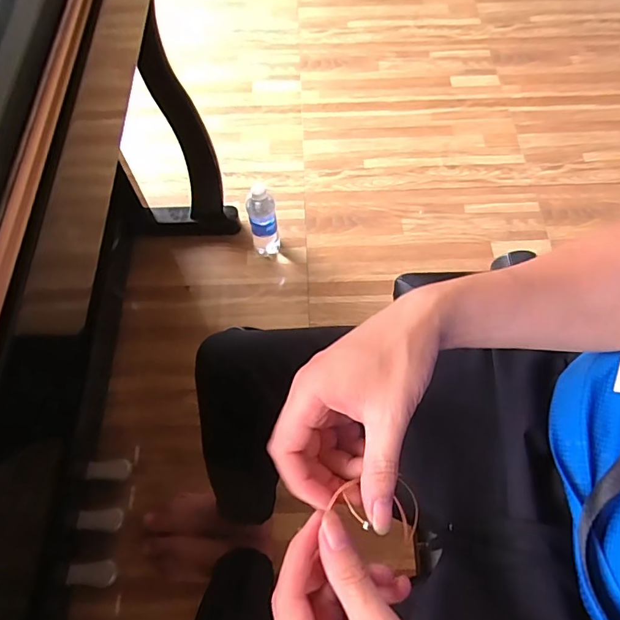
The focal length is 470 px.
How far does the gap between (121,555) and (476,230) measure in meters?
1.05

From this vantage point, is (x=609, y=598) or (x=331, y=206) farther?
(x=331, y=206)

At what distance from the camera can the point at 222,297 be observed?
1131mm

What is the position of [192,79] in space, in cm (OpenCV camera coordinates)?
(-38.3, -75.3, 154.9)

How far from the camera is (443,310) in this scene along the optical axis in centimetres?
29.2

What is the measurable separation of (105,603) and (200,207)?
0.82m

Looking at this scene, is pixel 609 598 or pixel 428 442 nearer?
pixel 609 598

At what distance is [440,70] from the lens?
4.659ft

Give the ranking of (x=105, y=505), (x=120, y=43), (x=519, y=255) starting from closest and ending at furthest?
(x=519, y=255) < (x=105, y=505) < (x=120, y=43)

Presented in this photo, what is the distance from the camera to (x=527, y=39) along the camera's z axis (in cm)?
148.1

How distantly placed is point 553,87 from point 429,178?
52.0cm

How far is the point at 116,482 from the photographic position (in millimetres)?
904

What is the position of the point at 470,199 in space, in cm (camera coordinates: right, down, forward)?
(41.7, -28.7, 123.1)

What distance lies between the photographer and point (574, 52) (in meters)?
1.46

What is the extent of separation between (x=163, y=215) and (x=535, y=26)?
1309mm

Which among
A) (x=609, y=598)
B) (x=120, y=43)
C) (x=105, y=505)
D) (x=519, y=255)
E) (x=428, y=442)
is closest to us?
(x=609, y=598)

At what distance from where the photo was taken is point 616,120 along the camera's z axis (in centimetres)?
134.1

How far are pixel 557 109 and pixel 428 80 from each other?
1.241 ft

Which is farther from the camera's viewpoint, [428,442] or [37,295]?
[37,295]

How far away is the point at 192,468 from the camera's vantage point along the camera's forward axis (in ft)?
3.09

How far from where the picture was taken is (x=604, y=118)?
1350 millimetres

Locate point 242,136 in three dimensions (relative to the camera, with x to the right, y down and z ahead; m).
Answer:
(-0.192, -0.494, 1.350)

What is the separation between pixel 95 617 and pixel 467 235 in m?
1.13
